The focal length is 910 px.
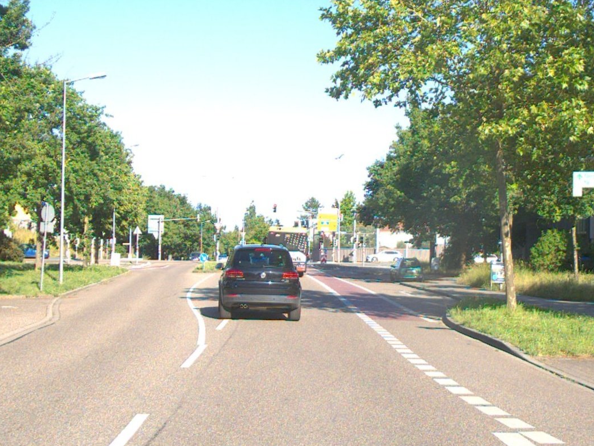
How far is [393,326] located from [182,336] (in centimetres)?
552

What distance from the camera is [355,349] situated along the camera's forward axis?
14816 mm

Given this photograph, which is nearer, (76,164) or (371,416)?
(371,416)

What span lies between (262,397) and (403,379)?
257 centimetres

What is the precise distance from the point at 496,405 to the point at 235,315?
12692 millimetres

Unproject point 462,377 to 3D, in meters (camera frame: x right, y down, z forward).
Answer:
(2.17, 1.93, 11.88)

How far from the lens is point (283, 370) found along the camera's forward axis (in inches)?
473

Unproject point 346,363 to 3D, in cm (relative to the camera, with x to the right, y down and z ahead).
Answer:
(71, 192, 1306)

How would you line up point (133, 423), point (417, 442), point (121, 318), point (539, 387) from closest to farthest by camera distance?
1. point (417, 442)
2. point (133, 423)
3. point (539, 387)
4. point (121, 318)

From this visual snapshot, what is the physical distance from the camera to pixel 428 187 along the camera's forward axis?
52.3 m

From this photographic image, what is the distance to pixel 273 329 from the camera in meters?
18.3

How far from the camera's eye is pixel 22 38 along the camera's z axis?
24872 mm

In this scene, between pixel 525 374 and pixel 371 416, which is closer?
pixel 371 416

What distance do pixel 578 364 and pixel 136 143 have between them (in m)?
55.3

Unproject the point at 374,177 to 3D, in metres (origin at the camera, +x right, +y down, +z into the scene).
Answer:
(6.36, -3.56, 74.95)

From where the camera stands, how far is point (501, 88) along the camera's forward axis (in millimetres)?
20283

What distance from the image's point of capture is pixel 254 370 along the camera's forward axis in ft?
39.4

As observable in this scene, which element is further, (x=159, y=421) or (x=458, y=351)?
(x=458, y=351)

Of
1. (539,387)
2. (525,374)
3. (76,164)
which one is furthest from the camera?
(76,164)

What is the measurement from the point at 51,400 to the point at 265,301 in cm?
1023

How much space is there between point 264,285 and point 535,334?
610 centimetres

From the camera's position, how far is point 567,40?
18541 millimetres

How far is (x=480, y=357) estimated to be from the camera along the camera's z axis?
46.3ft
